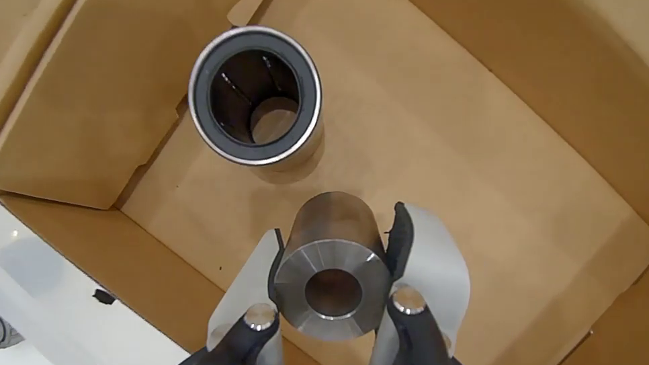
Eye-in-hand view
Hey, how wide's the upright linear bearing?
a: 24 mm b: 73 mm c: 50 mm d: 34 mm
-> c
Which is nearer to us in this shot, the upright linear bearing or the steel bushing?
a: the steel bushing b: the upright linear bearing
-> a
